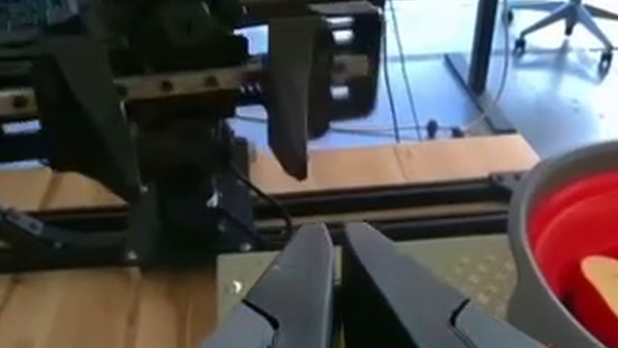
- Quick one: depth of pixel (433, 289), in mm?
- 80 millimetres
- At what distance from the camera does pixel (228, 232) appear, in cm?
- 60.6 centimetres
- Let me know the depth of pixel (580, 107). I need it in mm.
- 2623 millimetres
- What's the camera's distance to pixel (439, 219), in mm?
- 647 millimetres
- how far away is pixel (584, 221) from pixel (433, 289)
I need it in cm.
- 28.7 centimetres
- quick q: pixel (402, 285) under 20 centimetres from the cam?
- yes
